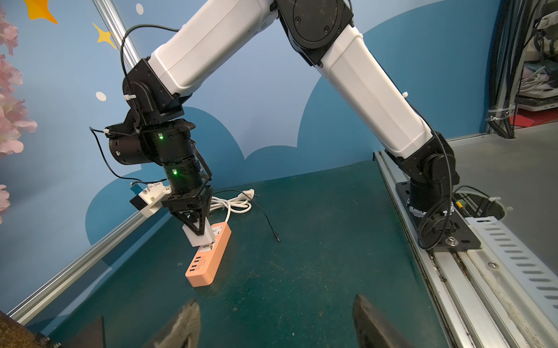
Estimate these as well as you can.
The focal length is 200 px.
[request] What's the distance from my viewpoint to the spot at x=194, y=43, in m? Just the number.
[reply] 0.253
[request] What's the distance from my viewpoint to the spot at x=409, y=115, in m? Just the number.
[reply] 0.274
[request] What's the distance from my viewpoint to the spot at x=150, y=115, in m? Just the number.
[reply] 0.284
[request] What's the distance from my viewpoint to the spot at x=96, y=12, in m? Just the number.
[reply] 0.557
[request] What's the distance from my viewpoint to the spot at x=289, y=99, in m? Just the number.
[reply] 0.592
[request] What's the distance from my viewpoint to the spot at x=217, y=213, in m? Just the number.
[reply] 0.592
